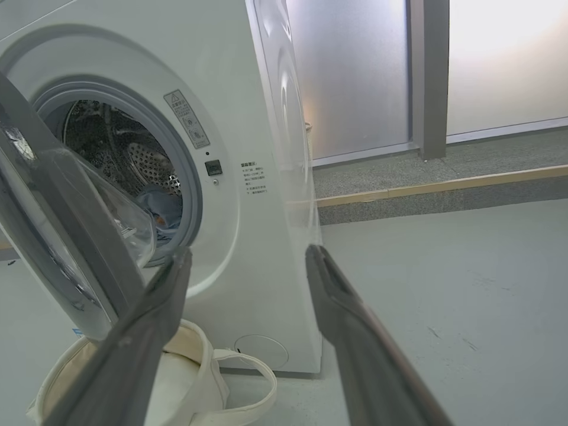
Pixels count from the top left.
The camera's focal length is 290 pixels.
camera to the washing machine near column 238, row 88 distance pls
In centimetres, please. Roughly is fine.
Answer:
Close to 36 centimetres.
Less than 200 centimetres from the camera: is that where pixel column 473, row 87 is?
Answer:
Yes
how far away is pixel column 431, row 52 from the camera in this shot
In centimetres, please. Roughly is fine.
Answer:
That's 110 centimetres.
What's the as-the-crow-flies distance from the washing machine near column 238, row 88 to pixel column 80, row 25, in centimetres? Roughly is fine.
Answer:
Roughly 23 centimetres in a straight line.
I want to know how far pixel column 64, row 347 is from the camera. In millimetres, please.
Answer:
That's 834 millimetres.
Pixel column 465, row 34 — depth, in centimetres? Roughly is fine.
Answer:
Pixel column 465, row 34 sits about 112 centimetres away.
